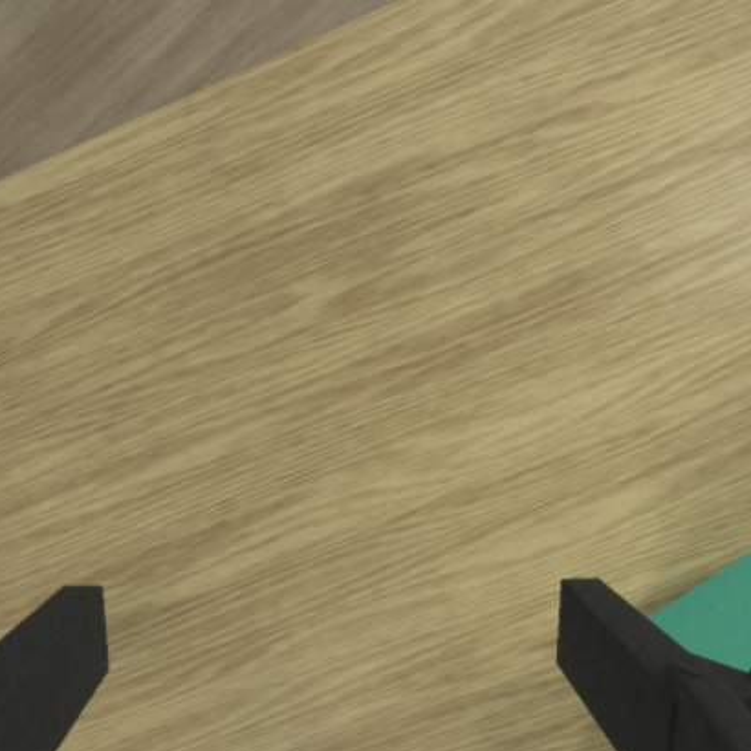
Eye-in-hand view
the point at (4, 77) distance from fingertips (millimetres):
205
